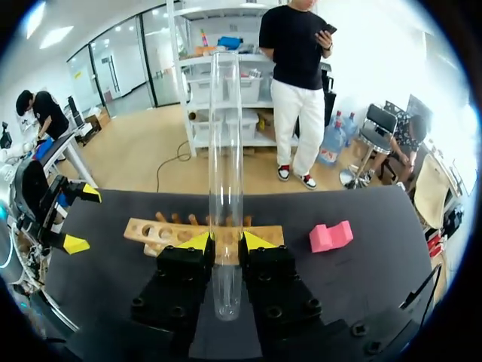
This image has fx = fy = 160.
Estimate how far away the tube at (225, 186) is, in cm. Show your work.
True span: about 2.0 cm
Opposite edges: (209, 186), (242, 186)
Span in the image = 242 - 209 = 33 px
Depth = focal length * true span / span in the image = 160 * 2.0 / 33 = 9.7 cm
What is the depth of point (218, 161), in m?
0.094
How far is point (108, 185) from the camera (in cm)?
148.2
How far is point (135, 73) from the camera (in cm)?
278.6
